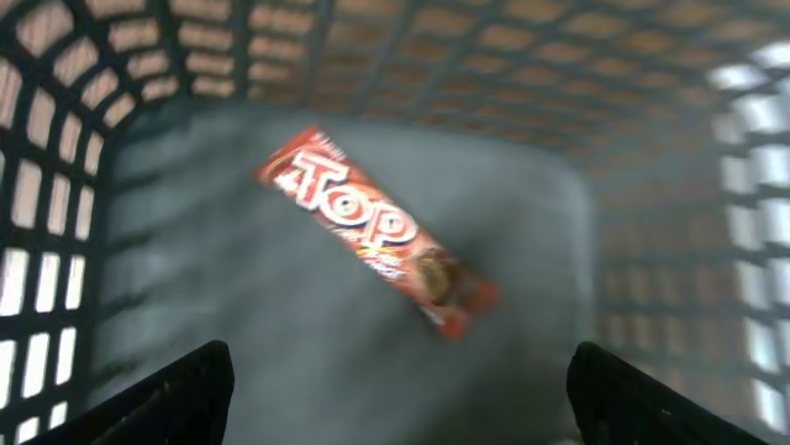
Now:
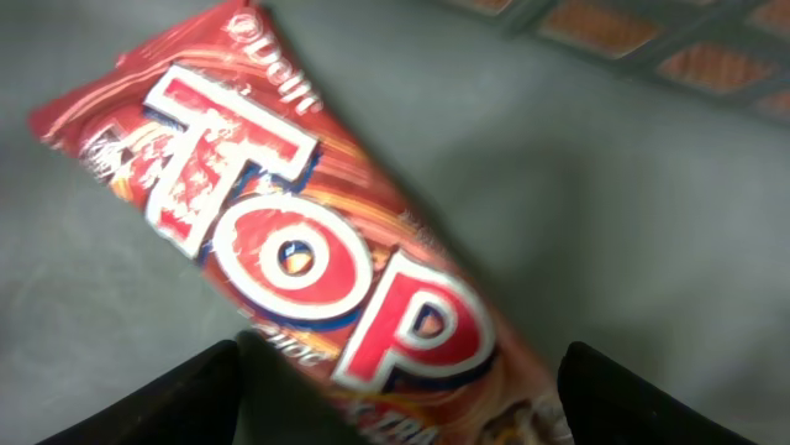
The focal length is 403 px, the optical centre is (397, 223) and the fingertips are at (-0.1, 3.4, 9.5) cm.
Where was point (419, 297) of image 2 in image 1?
[389, 216]
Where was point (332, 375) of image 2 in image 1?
[361, 242]
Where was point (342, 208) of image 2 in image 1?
[359, 188]
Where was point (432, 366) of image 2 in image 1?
[396, 238]
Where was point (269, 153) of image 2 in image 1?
[333, 174]
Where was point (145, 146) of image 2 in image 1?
[294, 177]
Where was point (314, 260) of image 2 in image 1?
[352, 205]
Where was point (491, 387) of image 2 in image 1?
[419, 244]
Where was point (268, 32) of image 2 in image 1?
[328, 136]
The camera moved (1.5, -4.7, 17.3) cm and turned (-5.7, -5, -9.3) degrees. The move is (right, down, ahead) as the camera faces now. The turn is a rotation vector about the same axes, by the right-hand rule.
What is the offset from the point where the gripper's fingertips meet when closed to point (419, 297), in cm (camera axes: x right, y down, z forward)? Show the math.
Match in image 1: (389, 216)
Lens distortion: small
Without the rotation = (389, 216) rotated by (5.7, 5, 9.3) degrees = (429, 177)
Disparity in y = 177 - 297 = -120 px
Pixels from centre = 177 - 223 = -46 px
Depth = (focal length * move down - pixels from centre * move ahead) / disparity = (403 * (-4.7) - (-46) * 17.3) / (-120) = (-1894.1 - (-795.8)) / (-120) = -1098.3 / (-120) = 9.2 cm
Right of the camera = (x - centre x) * depth / focal length = (419 - 397) * 9.2 / 403 = 0.5 cm
Down from the camera = (y - centre y) * depth / focal length = (297 - 223) * 9.2 / 403 = 1.7 cm
From the fingertips = (right, down, depth) - fingertips = (0.5, 1.7, 9.2) - (-0.1, 3.4, 9.5) = (0.6, -1.7, -0.3) cm
Between the fingers? maybe
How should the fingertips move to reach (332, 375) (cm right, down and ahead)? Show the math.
Match in image 1: (361, 242)
Lens distortion: small
Without the rotation = (361, 242) rotated by (5.7, 5, 9.3) degrees = (397, 199)
Disparity in y = 199 - 375 = -176 px
Pixels from centre = 199 - 223 = -24 px
Depth = (focal length * move down - pixels from centre * move ahead) / disparity = (403 * (-4.7) - (-24) * 17.3) / (-176) = (-1894.1 - (-415.2)) / (-176) = -1478.9 / (-176) = 8.4 cm
Right of the camera = (x - centre x) * depth / focal length = (332 - 397) * 8.4 / 403 = -1.4 cm
Down from the camera = (y - centre y) * depth / focal length = (375 - 223) * 8.4 / 403 = 3.2 cm
From the fingertips = (right, down, depth) - fingertips = (-1.4, 3.2, 8.4) - (-0.1, 3.4, 9.5) = (-1.3, -0.2, -1.1) cm
Between the fingers? yes
